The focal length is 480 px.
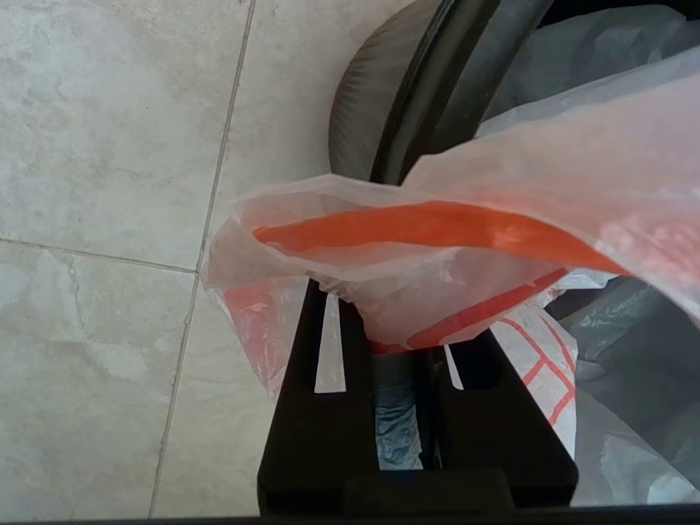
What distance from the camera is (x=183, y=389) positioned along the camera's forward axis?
0.40 metres

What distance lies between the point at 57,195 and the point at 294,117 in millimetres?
167

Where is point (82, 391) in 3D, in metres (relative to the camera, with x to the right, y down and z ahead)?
(-0.216, 0.104, 0.374)

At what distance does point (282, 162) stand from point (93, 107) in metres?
0.12

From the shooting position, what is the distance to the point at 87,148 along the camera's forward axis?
303 mm

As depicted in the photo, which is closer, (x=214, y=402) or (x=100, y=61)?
(x=100, y=61)

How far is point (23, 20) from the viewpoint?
0.876 ft

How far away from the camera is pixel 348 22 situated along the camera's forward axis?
0.31 metres

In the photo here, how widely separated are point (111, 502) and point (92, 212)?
10.95 inches

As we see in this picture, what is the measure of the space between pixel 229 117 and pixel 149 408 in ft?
0.82

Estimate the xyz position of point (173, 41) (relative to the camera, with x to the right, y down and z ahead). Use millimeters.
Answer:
(-108, -136, 289)

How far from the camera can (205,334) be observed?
37.9 centimetres

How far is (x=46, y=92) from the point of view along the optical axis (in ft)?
0.93

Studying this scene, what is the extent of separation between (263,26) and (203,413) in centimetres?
31.2

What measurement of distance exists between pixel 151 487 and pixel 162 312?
18.6 cm

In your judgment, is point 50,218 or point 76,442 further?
point 76,442

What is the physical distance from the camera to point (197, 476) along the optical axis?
437mm

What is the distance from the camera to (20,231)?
12.33 inches

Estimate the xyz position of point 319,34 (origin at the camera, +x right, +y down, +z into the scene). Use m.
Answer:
(-0.020, -0.147, 0.307)

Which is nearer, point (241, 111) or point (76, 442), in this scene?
point (241, 111)

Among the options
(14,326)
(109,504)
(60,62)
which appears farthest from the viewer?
(109,504)

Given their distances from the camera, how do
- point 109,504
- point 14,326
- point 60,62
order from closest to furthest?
point 60,62 < point 14,326 < point 109,504

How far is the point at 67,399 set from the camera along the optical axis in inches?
14.70
